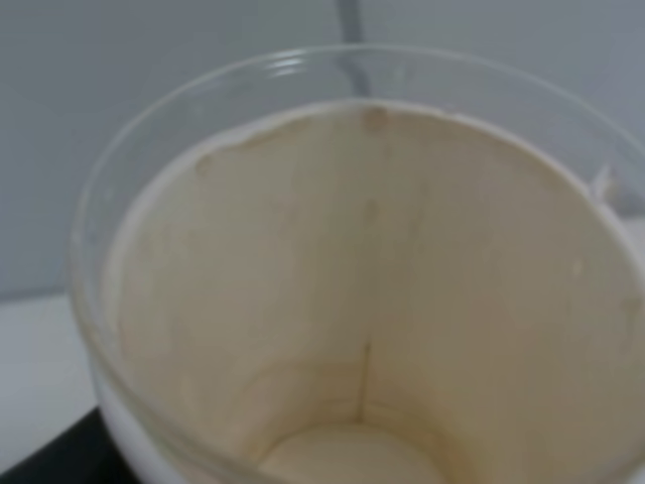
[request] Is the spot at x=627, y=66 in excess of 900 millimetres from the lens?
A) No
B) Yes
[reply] A
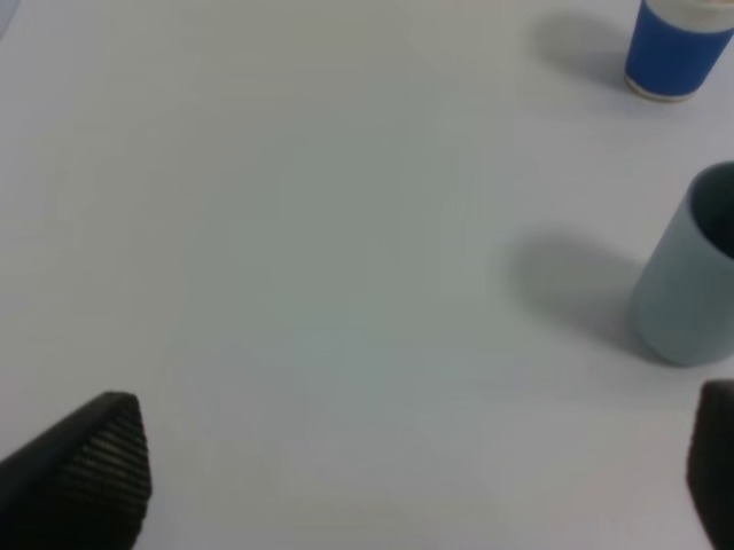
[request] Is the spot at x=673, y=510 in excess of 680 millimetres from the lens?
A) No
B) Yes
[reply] A
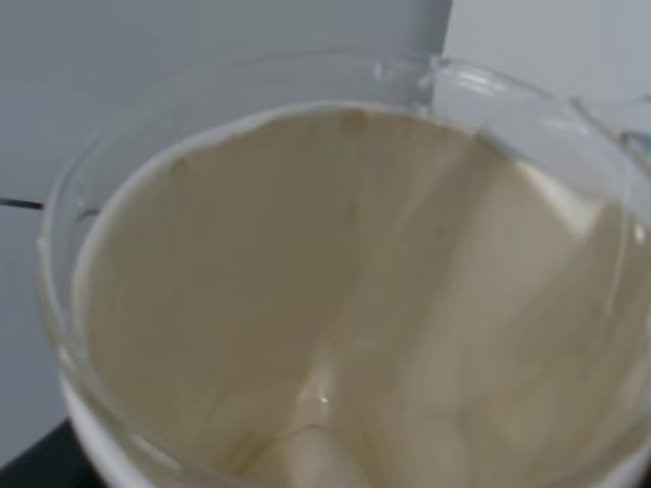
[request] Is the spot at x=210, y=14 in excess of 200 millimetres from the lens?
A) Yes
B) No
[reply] A
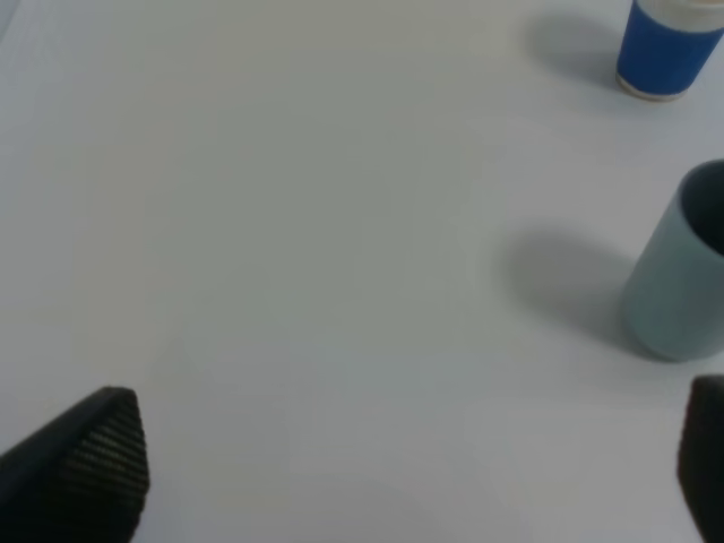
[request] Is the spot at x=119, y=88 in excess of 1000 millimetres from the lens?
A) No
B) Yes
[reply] A
